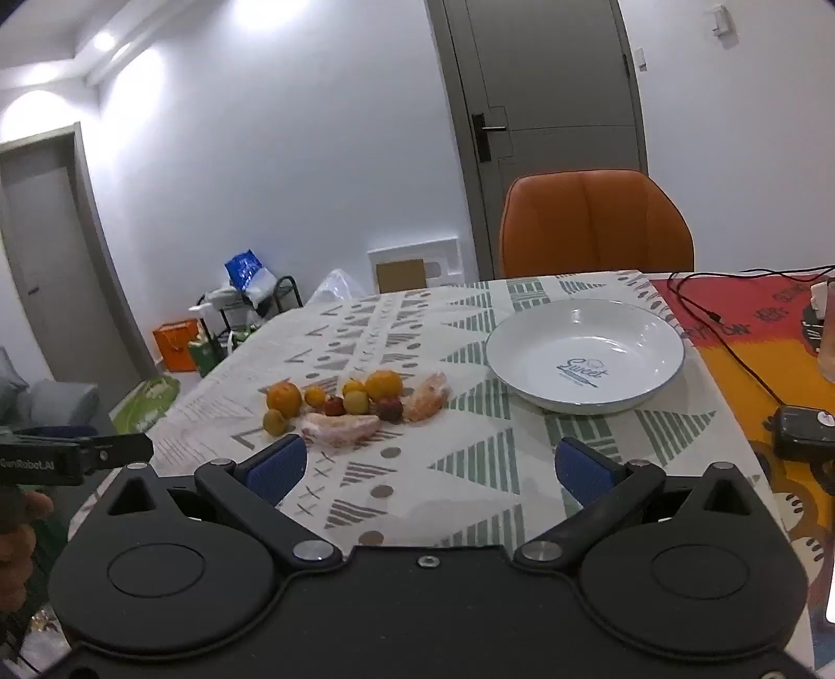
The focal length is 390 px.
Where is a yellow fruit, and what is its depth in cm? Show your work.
Position in the image: (384, 383)
Opposite edges: (365, 388), (402, 381)
Size in pixels = √((402 - 365)² + (388 - 381)²) = 38 px
Actual size ≈ 3.8 cm
Depth = focal length · actual size / size in pixels = 390 · 3.8 / 38 = 39.0 cm
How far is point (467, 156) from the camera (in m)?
1.631
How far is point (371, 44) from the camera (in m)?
1.413
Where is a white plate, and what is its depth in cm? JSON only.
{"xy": [584, 356], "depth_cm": 40.3}
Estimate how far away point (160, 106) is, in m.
1.612
